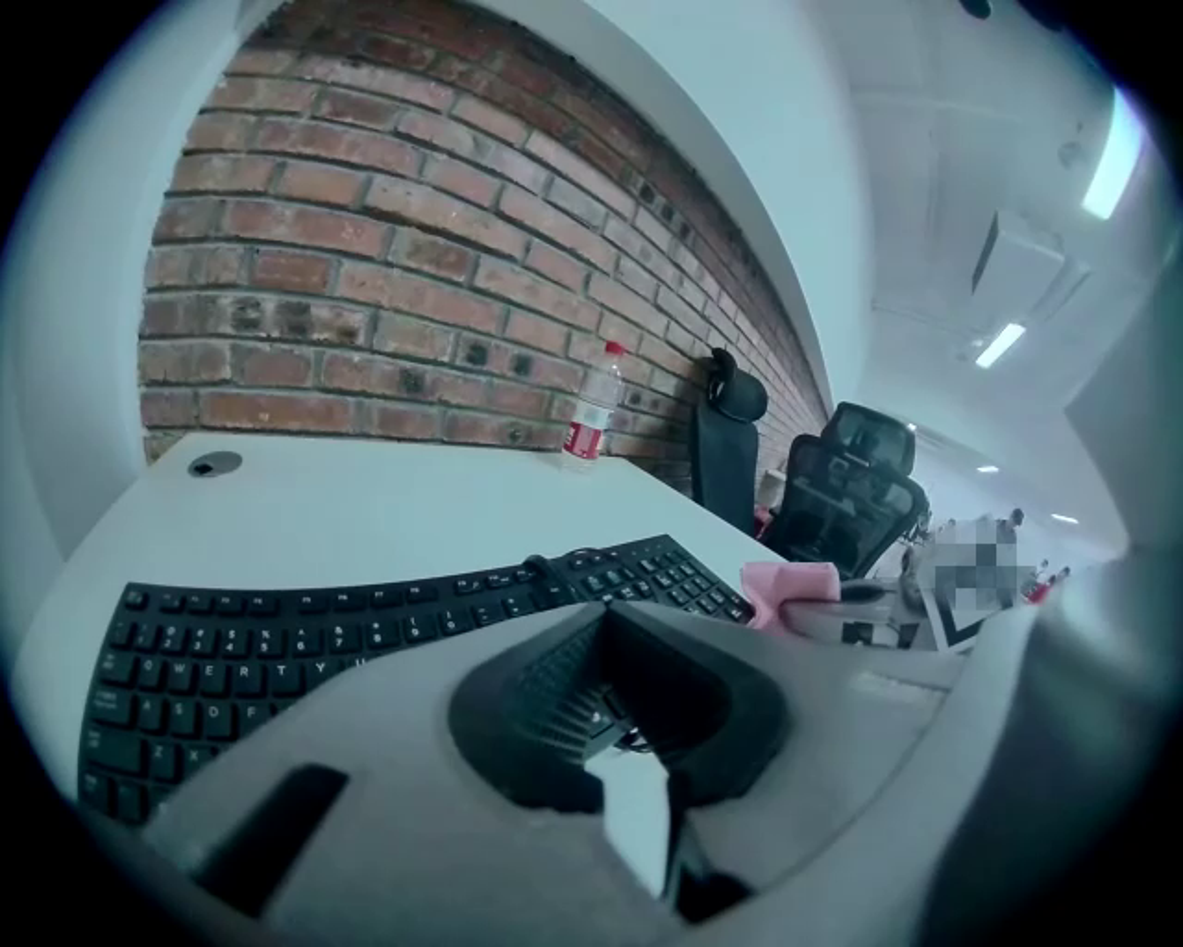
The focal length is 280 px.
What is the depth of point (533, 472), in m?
0.423
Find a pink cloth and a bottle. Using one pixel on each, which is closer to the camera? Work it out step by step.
Pink cloth: pixel (769, 583), depth ≈ 22.9 cm
Bottle: pixel (601, 389), depth ≈ 42.7 cm
Depths: 22.9 < 42.7
Closer: pink cloth
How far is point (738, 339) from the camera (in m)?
0.818
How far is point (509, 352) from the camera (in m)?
0.417
